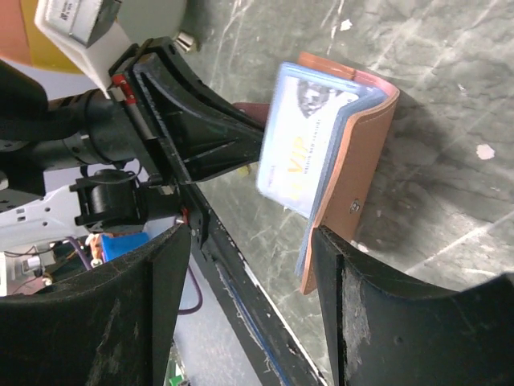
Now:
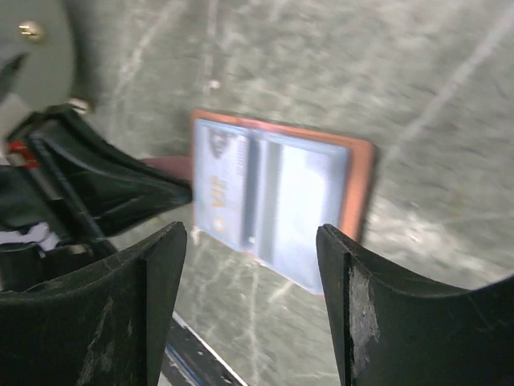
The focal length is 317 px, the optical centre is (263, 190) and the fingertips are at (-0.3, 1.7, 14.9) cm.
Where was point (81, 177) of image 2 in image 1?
[176, 117]
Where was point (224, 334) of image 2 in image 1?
[298, 306]
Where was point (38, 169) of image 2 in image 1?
[137, 105]
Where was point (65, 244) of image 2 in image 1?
[157, 184]
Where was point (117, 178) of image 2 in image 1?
[210, 122]
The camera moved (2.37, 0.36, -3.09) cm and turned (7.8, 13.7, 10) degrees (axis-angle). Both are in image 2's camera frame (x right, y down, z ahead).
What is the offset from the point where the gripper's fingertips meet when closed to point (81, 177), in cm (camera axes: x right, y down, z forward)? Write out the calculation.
Same point in image 1: (176, 117)
Lens distortion: small
Without the rotation = (176, 117) rotated by (-7.8, -13.7, -10) degrees = (81, 180)
Disparity in y = 180 - 177 = 3 px, too small to triangulate
Depth by eye ≈ 23.0 cm
Right of the camera = (x - centre x) * depth / focal length = (81 - 263) * 23.0 / 317 = -13.2 cm
Down from the camera = (y - centre y) * depth / focal length = (177 - 190) * 23.0 / 317 = -0.9 cm
From the fingertips = (right, down, depth) - fingertips = (-13.2, -0.9, 23.0) - (-0.3, 1.7, 14.9) = (-12.9, -2.6, 8.1) cm
If I closed now, would that point be between the fingertips? no
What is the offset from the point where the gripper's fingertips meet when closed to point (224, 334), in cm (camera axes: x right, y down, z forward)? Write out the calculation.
Same point in image 1: (298, 306)
Lens distortion: small
Without the rotation = (298, 306) rotated by (-7.8, -13.7, -10) degrees = (247, 355)
Disparity in x = 247 - 224 = 23 px
Pixels from centre = 247 - 263 = -16 px
Depth = (focal length * move right - pixels from centre * move ahead) / disparity = (317 * 2.37 - (-16) * (-3.09)) / 23 = (751.29 - 49.44) / 23 = 701.85 / 23 = 30.5 cm
Right of the camera = (x - centre x) * depth / focal length = (224 - 263) * 30.5 / 317 = -3.8 cm
Down from the camera = (y - centre y) * depth / focal length = (334 - 190) * 30.5 / 317 = 13.9 cm
From the fingertips = (right, down, depth) - fingertips = (-3.8, 13.9, 30.5) - (-0.3, 1.7, 14.9) = (-3.5, 12.2, 15.6) cm
If I closed now, would that point be between the fingertips? no
